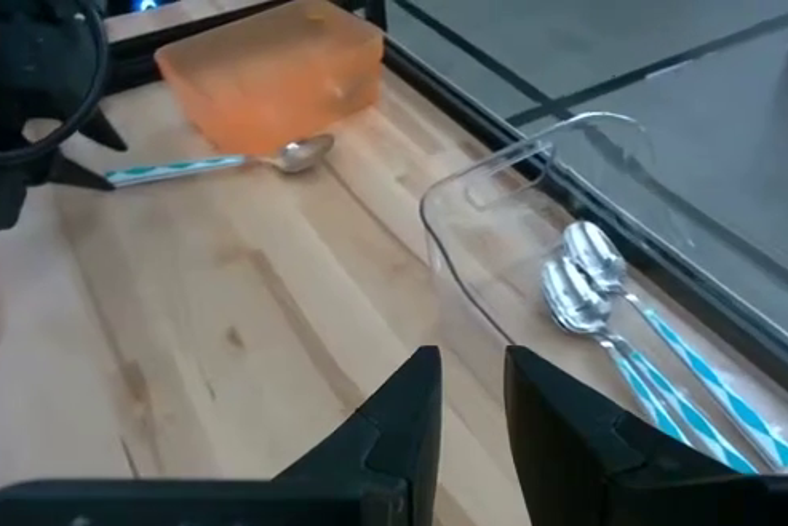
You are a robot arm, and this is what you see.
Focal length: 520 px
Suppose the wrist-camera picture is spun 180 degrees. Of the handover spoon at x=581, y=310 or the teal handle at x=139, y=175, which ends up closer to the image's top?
the handover spoon
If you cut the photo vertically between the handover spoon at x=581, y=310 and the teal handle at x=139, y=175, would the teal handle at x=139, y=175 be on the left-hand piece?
yes
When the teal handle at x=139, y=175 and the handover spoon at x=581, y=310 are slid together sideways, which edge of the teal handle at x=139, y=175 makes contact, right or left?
right
